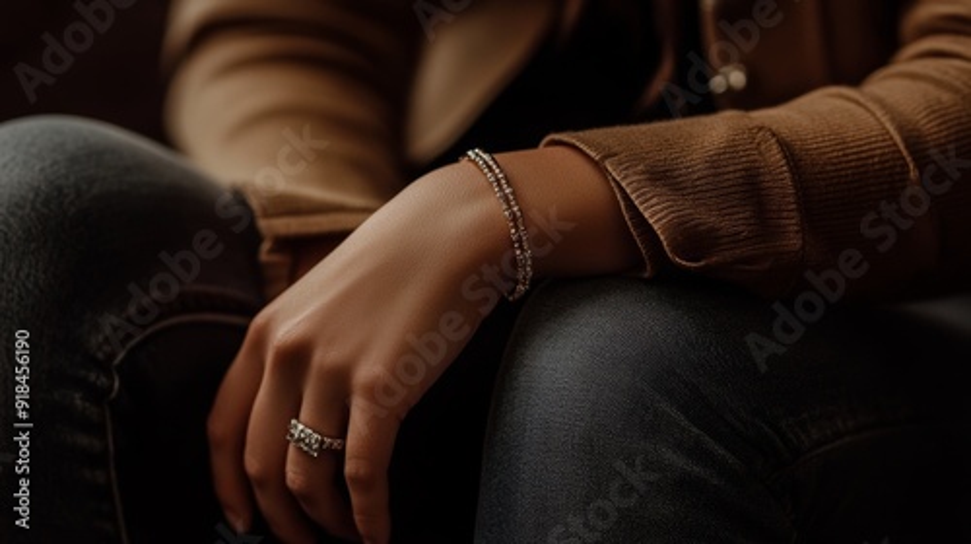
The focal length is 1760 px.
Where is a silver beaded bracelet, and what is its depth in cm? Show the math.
Pixel: (509, 216)
Edge pixels: (482, 150), (529, 288)
Size in pixels = sqrt((529 - 482)**2 + (288 - 150)**2) = 146 px
Actual size ~ 5.5 cm
Distance = focal length * actual size / size in pixels = 1760 * 5.5 / 146 = 66.3 cm
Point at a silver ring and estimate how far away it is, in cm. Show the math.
Pixel: (311, 440)
Edge pixels: (290, 432), (340, 449)
Size in pixels = sqrt((340 - 290)**2 + (449 - 432)**2) = 53 px
Actual size ~ 2.0 cm
Distance = focal length * actual size / size in pixels = 1760 * 2.0 / 53 = 66.4 cm
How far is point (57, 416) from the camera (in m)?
0.67
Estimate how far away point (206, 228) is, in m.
0.76
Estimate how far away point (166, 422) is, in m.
0.71
